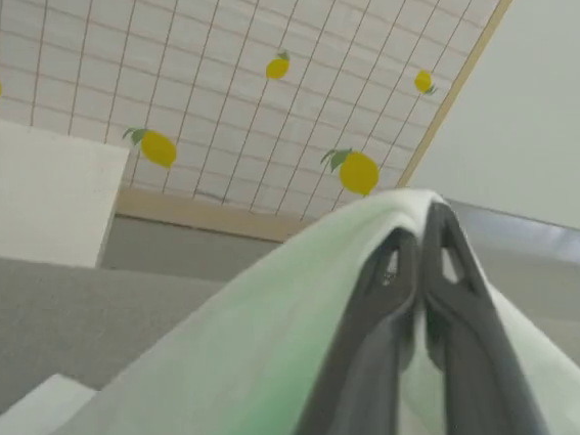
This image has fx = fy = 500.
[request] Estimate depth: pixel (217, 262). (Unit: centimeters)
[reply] The camera is 96.1 cm from pixel (217, 262).
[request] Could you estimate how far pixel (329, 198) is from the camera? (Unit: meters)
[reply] Estimated at 0.977 m.
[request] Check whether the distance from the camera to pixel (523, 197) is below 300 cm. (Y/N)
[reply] Y
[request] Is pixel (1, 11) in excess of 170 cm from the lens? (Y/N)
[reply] N
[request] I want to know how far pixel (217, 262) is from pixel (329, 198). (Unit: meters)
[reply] Roughly 0.234 m in a straight line.
